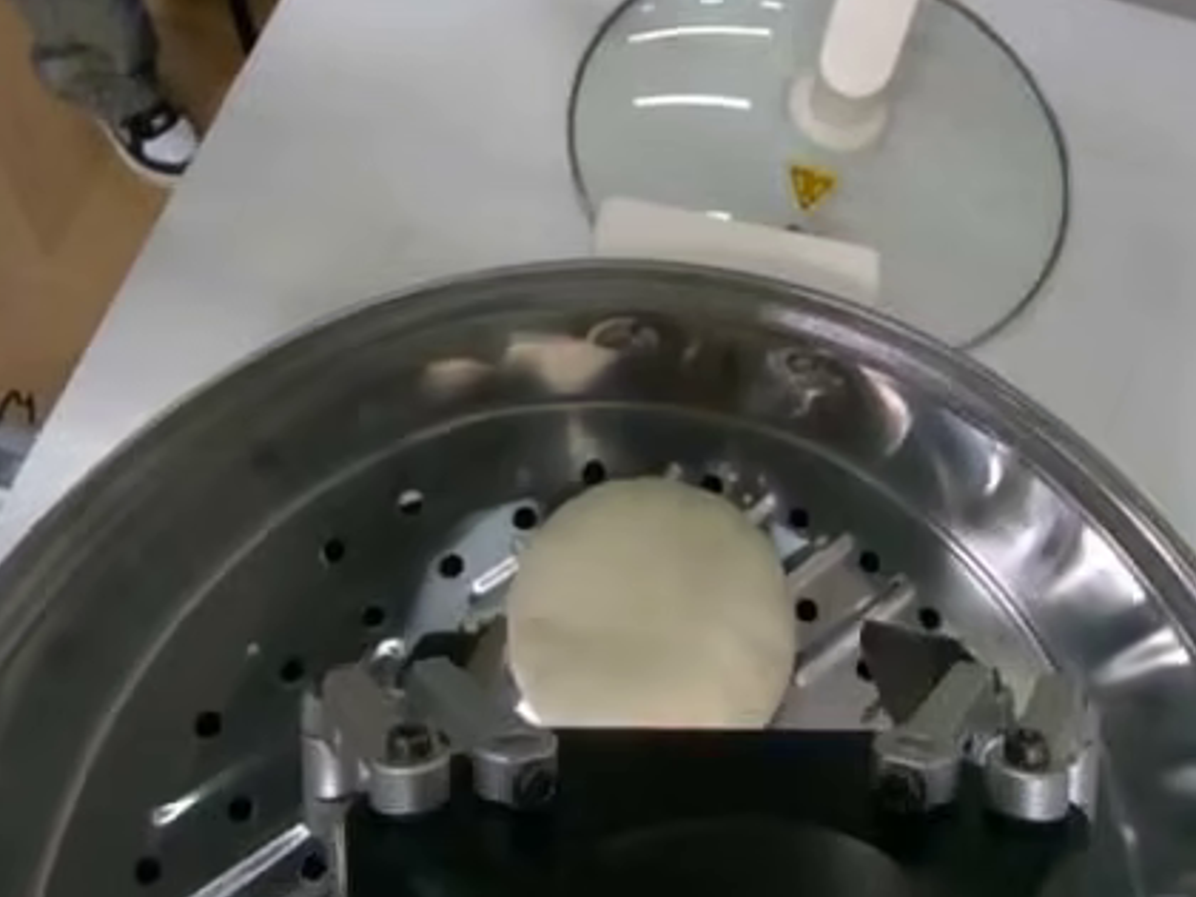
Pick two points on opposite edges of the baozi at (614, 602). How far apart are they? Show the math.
Real span ≈ 7.4 cm
Edge pixels: (505, 602), (793, 602)
Span in the image = 793 − 505 = 288 px
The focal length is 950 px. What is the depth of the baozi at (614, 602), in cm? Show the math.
Depth = focal length × real span / span in the image = 950 × 7.4 / 288 = 24.4 cm
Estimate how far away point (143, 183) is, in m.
1.35
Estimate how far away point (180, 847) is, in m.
0.24
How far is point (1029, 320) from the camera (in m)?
0.51
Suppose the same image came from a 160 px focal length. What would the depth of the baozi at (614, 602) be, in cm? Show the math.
Depth = focal length × real span / span in the image = 160 × 7.4 / 288 = 4.1 cm
